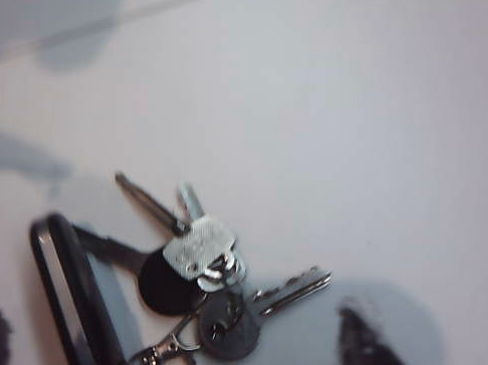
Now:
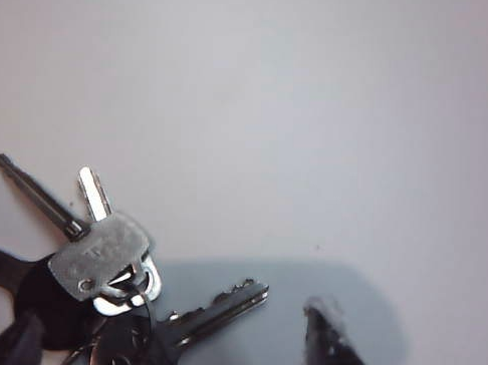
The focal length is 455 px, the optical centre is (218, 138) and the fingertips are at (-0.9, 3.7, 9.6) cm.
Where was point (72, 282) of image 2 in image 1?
[181, 266]
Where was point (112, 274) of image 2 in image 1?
[210, 261]
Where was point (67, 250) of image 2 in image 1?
[175, 243]
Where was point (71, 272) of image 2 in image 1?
[180, 259]
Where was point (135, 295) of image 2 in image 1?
[227, 277]
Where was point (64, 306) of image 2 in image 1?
[176, 283]
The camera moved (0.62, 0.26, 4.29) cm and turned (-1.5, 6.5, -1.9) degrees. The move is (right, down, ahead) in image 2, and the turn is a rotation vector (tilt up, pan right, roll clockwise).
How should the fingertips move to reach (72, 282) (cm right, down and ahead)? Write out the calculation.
Same point in image 1: (181, 266)
Lens distortion: small
Corrected for the turn = (181, 266) rotated by (1.5, -6.5, 1.9) degrees = (125, 253)
Shift in x = 125 − 72 = 53 px
Pixels from centre = 125 − 218 = -93 px
Depth = (focal length × move right − pixels from centre × move ahead) ÷ shift = (455 × 0.62 − (-93) × 4.29) ÷ 53 = (282.1 − (-398.97)) ÷ 53 = 681.07 ÷ 53 = 12.9 cm
Right of the camera = (x − centre x) × depth ÷ focal length = (72 − 218) × 12.9 ÷ 455 = -4.1 cm
Down from the camera = (y − centre y) × depth ÷ focal length = (282 − 138) × 12.9 ÷ 455 = 4.1 cm
From the fingertips = (right, down, depth) − fingertips = (-4.1, 4.1, 12.9) − (-0.9, 3.7, 9.6) = (-3.2, 0.4, 3.3) cm
Between the fingers? no
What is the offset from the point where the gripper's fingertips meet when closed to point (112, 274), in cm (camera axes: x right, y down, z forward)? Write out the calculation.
Same point in image 1: (210, 261)
Lens distortion: small
Corrected for the turn = (210, 261) rotated by (1.5, -6.5, 1.9) degrees = (154, 248)
Shift in x = 154 − 112 = 42 px
Pixels from centre = 154 − 218 = -64 px
Depth = (focal length × move right − pixels from centre × move ahead) ÷ shift = (455 × 0.62 − (-64) × 4.29) ÷ 42 = (282.1 − (-274.56)) ÷ 42 = 556.66 ÷ 42 = 13.3 cm
Right of the camera = (x − centre x) × depth ÷ focal length = (112 − 218) × 13.3 ÷ 455 = -3.1 cm
Down from the camera = (y − centre y) × depth ÷ focal length = (274 − 138) × 13.3 ÷ 455 = 4.0 cm
From the fingertips = (right, down, depth) − fingertips = (-3.1, 4.0, 13.3) − (-0.9, 3.7, 9.6) = (-2.2, 0.3, 3.7) cm
Between the fingers? no
